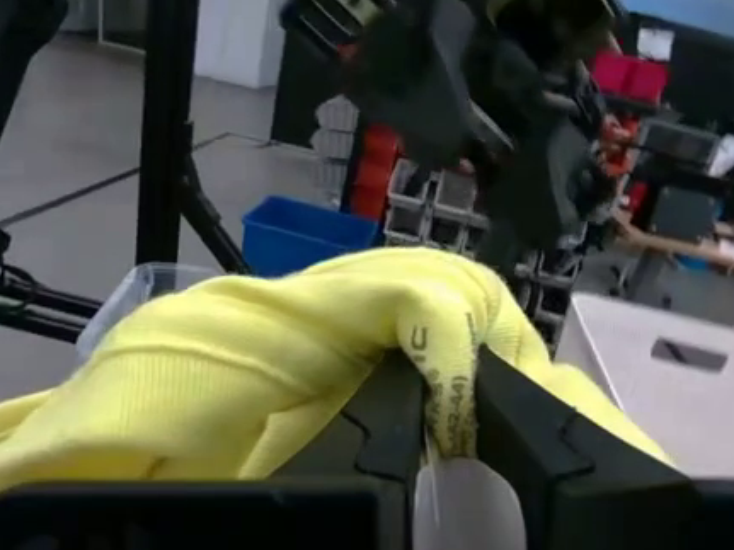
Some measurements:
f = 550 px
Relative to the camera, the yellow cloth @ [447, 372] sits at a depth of 0.085m.
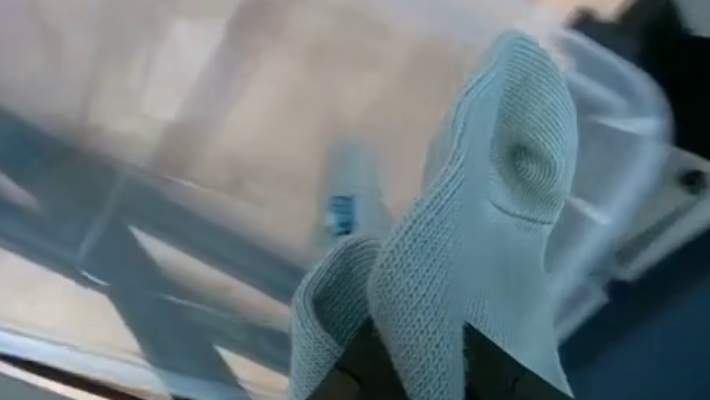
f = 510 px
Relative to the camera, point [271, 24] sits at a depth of 0.309m.
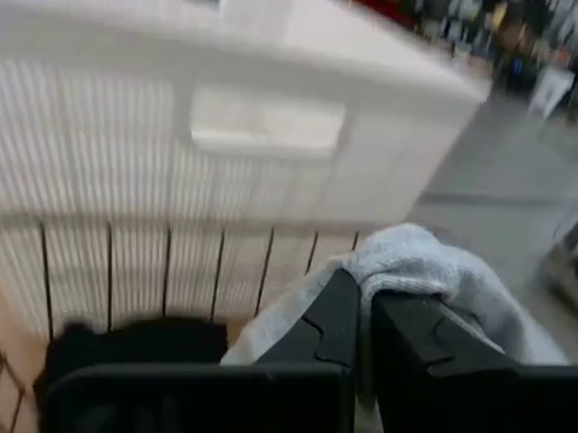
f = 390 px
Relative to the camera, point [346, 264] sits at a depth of 0.099m.
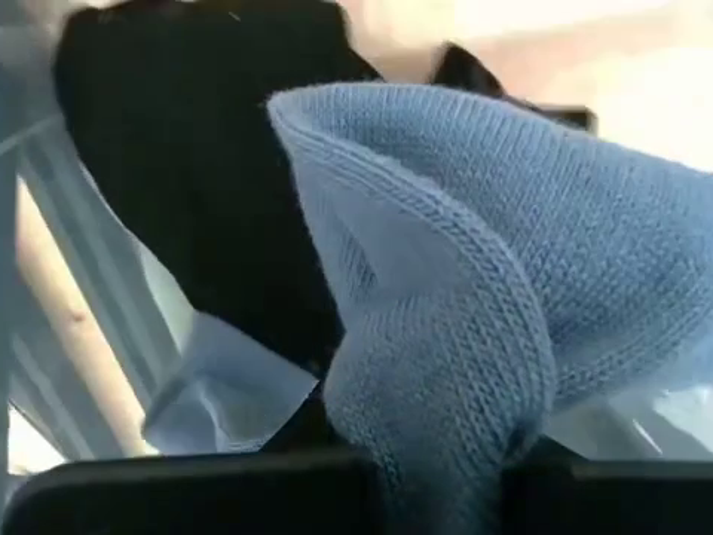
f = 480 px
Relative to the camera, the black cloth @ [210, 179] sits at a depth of 0.207m.
